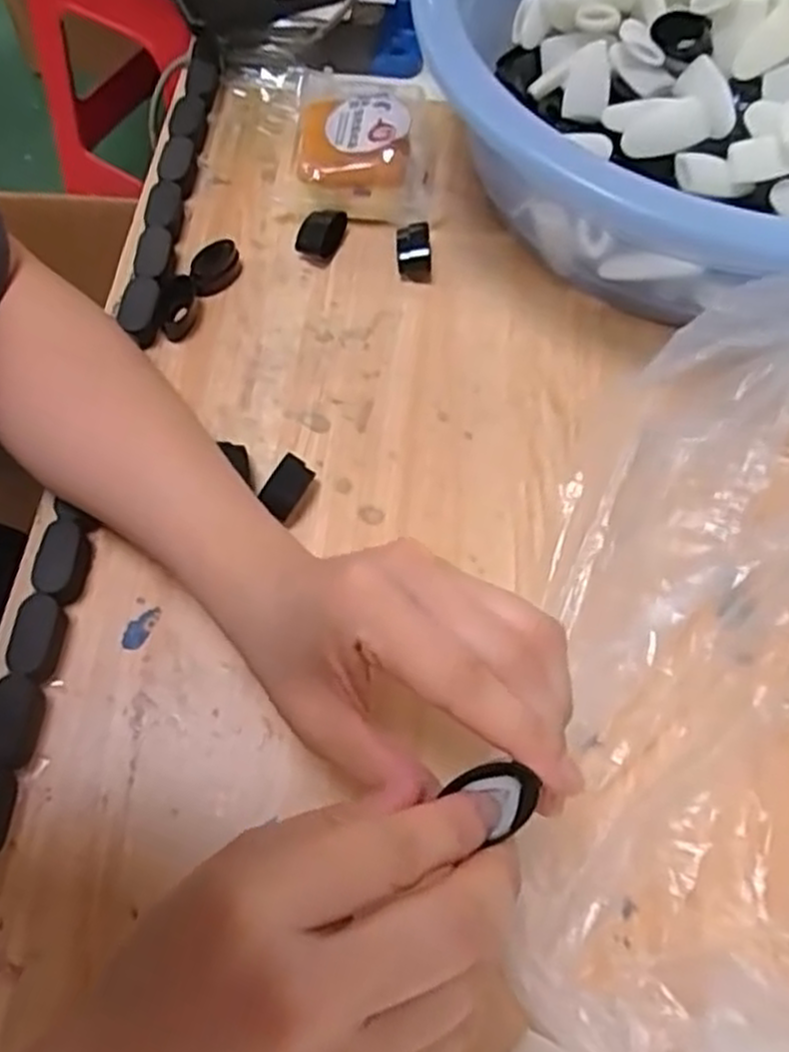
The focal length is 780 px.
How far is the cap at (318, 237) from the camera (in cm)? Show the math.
Opposite edges: (329, 210), (312, 261)
True size ≈ 3.1 cm
Apparent size = √((329 − 312)² + (261 − 210)²) = 54 px
Depth = focal length × true size ÷ apparent size = 780 × 3.1 ÷ 54 = 44.8 cm
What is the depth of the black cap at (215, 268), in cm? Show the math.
Opposite edges: (190, 278), (240, 260)
True size ≈ 3.0 cm
Apparent size = √((240 − 190)² + (278 − 260)²) = 53 px
Depth = focal length × true size ÷ apparent size = 780 × 3.0 ÷ 53 = 44.2 cm
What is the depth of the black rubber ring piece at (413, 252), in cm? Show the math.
Opposite edges: (411, 223), (416, 282)
True size ≈ 3.3 cm
Apparent size = √((416 − 411)² + (282 − 223)²) = 59 px
Depth = focal length × true size ÷ apparent size = 780 × 3.3 ÷ 59 = 43.6 cm
